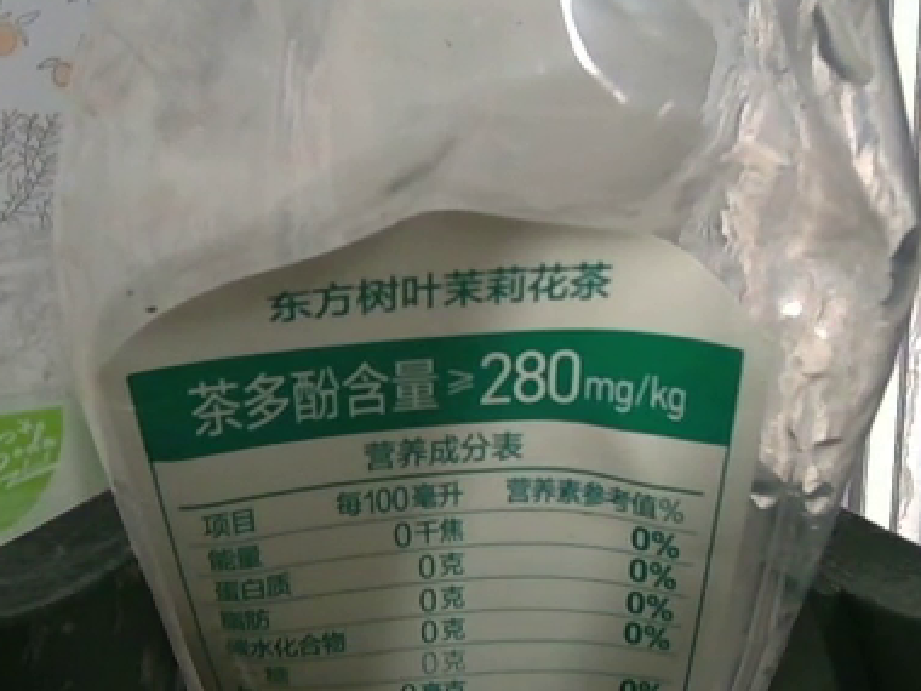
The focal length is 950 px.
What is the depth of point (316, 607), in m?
0.071
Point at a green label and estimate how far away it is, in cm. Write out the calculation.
Location: (13, 447)
Edge pixels: (11, 416), (25, 514)
Apparent size = sqrt((25 - 11)^2 + (514 - 416)^2) = 99 px
Physical size ≈ 3.3 cm
Distance = focal length * physical size / apparent size = 950 * 3.3 / 99 = 31.7 cm
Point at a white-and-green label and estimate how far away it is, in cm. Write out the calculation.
Location: (449, 447)
Edge pixels: (156, 543), (735, 543)
Apparent size = 735 - 156 = 579 px
Physical size ≈ 4.2 cm
Distance = focal length * physical size / apparent size = 950 * 4.2 / 579 = 6.9 cm
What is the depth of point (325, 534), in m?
0.067
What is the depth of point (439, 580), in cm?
7.0
